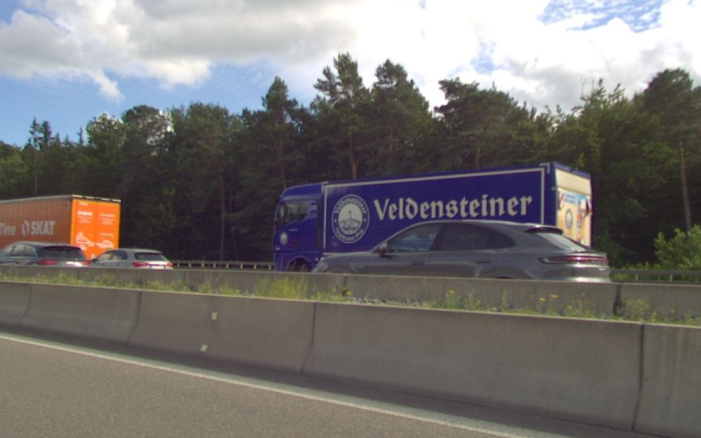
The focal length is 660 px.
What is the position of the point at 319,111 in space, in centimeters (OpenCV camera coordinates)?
(-323, -1065, 6771)

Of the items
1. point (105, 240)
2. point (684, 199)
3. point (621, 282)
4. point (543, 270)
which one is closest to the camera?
point (621, 282)

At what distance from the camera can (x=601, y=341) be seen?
18.2ft

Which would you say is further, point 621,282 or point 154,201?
point 154,201

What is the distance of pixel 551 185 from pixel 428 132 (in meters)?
42.0

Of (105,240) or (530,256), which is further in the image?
(105,240)

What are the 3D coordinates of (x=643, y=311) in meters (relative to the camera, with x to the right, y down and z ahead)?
(2.82, 0.87, 6.50)

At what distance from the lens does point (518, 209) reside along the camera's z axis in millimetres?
16737

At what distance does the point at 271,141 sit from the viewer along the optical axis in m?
66.3

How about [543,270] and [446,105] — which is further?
[446,105]

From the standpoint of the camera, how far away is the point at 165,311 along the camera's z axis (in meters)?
9.19

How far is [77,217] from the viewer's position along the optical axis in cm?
3057

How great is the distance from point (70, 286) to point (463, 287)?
771cm

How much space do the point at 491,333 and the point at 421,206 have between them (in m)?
12.5

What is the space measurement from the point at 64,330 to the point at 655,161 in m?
48.5

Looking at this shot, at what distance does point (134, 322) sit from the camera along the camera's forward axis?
9.58 metres

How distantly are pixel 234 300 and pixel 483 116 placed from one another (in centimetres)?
4579

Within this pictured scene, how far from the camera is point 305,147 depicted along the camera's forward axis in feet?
208

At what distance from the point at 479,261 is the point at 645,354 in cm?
400

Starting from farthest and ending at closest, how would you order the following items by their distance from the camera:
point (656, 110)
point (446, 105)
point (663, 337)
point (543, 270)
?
point (446, 105) → point (656, 110) → point (543, 270) → point (663, 337)

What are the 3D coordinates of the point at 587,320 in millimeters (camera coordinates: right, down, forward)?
(1974, 826, 5611)

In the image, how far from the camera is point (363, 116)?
6671 cm

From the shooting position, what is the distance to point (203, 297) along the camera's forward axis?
28.6 feet
